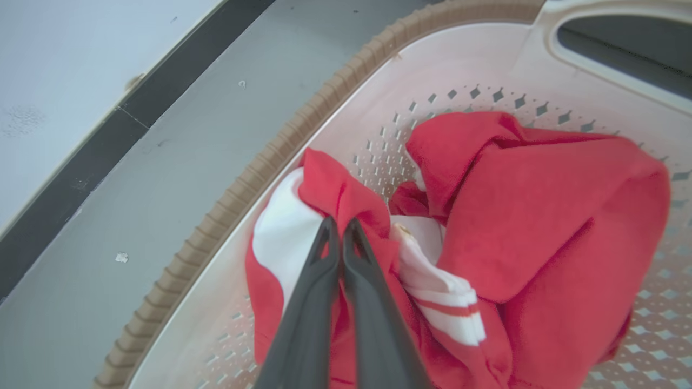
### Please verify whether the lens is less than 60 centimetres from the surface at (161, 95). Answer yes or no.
yes

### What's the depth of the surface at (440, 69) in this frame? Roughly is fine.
Around 14 centimetres.

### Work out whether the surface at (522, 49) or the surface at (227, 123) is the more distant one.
I think the surface at (227, 123).

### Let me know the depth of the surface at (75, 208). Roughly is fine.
32 centimetres, roughly.

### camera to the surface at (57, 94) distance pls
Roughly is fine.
Roughly 26 centimetres.

